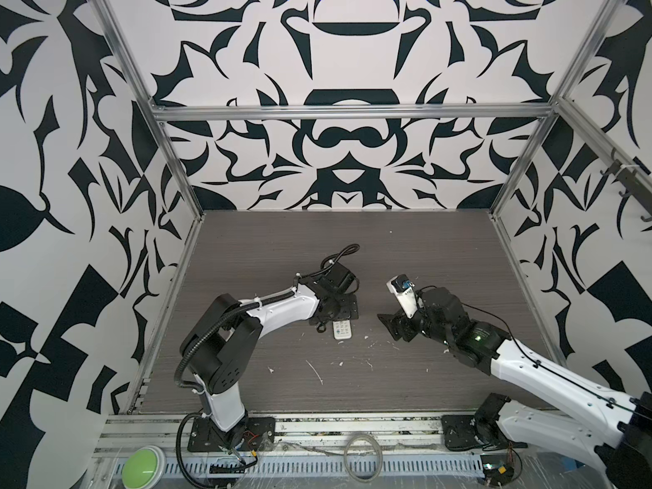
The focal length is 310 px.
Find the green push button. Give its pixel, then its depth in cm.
(145, 465), 70.9 cm
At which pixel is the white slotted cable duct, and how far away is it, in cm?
(267, 468), 71.3 cm
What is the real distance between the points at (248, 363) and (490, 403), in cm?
53.3
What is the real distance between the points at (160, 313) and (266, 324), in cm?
66.3
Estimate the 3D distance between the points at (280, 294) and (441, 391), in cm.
53.2
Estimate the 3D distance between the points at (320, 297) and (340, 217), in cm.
62.3
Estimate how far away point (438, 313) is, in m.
0.603
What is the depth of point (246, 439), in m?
0.740
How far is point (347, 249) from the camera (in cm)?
76.2
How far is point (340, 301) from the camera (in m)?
0.838
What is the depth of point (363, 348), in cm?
89.7
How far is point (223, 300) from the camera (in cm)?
50.9
